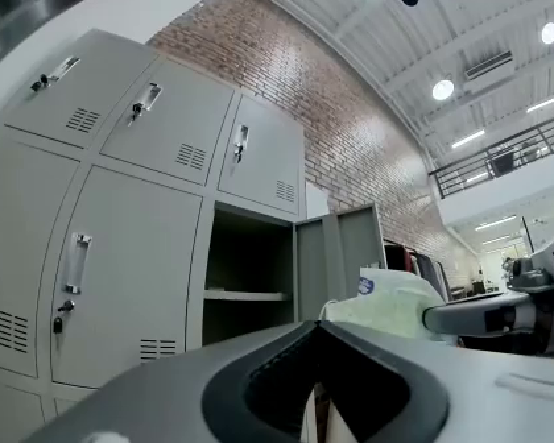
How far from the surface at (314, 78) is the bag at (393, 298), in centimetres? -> 256.4 centimetres
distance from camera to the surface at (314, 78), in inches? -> 79.7 inches
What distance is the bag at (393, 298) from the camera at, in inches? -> 6.9 inches
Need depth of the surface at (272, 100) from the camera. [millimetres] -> 1451 millimetres
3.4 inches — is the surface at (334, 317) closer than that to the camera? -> no
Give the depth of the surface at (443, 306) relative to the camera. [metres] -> 0.141 metres
